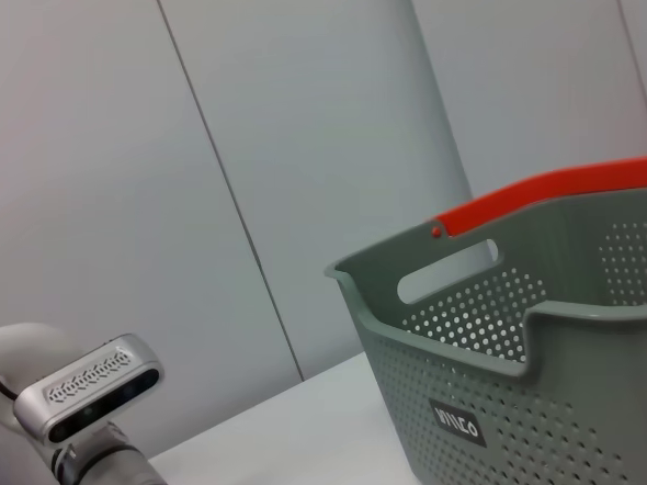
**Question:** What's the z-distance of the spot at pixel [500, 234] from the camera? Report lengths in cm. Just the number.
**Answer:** 62.8

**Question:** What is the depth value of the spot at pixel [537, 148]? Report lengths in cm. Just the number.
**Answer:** 76.7

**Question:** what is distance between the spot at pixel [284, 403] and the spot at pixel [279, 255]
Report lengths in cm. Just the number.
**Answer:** 20.2

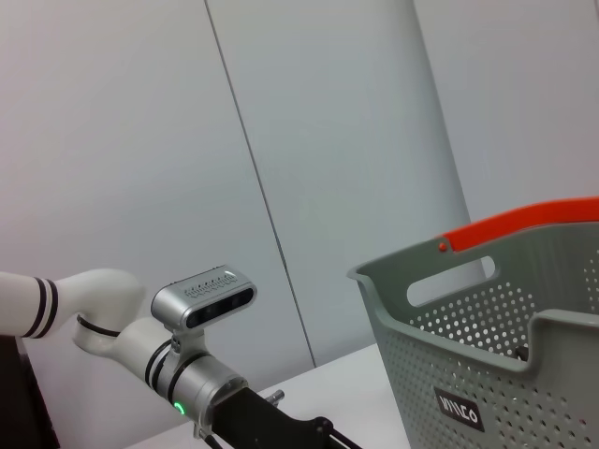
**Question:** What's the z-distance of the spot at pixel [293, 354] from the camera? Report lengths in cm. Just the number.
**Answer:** 94.0

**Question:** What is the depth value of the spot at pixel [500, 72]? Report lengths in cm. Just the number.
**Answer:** 75.8

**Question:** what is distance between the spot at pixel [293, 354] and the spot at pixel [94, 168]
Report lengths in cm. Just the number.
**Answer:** 42.8

